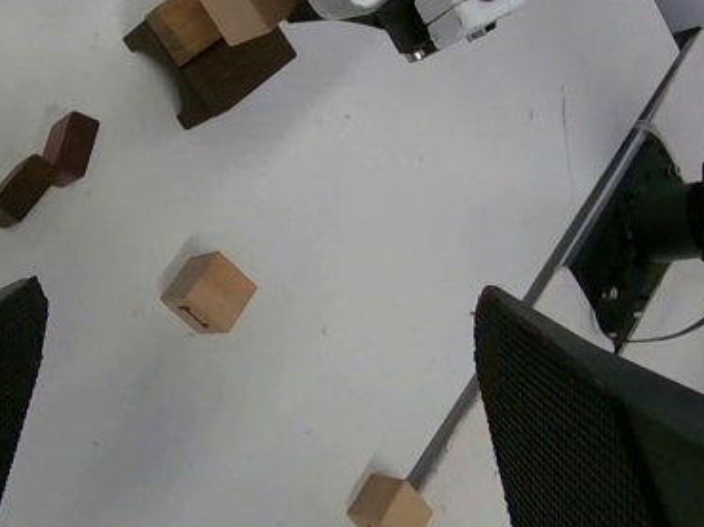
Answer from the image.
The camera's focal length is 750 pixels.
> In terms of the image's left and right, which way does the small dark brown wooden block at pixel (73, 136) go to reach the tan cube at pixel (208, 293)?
right
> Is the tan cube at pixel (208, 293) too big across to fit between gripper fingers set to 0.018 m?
yes
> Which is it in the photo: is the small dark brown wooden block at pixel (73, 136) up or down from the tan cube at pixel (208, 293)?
up
